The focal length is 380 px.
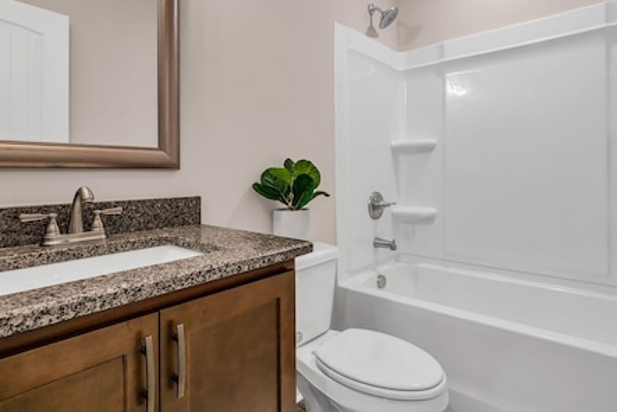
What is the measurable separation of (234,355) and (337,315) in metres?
1.31

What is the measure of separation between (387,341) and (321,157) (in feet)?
3.15

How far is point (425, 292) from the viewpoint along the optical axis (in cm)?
247

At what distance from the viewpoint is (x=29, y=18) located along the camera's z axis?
3.44ft

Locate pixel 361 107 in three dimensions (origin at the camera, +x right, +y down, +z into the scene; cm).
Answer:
(33, -61, 230)

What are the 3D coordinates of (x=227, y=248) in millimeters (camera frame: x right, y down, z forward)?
(-209, 106, 1004)

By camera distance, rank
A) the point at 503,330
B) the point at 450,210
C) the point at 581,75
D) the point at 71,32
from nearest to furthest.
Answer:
the point at 71,32 → the point at 503,330 → the point at 581,75 → the point at 450,210

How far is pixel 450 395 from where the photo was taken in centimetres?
175

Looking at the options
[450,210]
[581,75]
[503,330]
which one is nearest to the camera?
[503,330]

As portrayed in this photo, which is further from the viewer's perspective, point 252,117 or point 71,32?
point 252,117

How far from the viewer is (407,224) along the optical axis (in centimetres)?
264

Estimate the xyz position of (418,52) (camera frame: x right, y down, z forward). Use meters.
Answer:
(0.75, -1.05, 2.50)

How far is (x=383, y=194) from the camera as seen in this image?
8.28 ft

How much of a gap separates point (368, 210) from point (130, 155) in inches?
59.4

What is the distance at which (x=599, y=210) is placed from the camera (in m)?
1.95

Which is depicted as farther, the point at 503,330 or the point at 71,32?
the point at 503,330

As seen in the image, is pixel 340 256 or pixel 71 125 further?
pixel 340 256

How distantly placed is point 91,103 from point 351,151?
141 cm

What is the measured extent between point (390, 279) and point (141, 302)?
1.90 meters

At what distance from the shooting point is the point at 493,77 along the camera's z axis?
7.28ft

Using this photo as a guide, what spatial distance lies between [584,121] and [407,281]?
1345 millimetres

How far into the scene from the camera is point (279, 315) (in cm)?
100

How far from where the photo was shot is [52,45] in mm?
1100
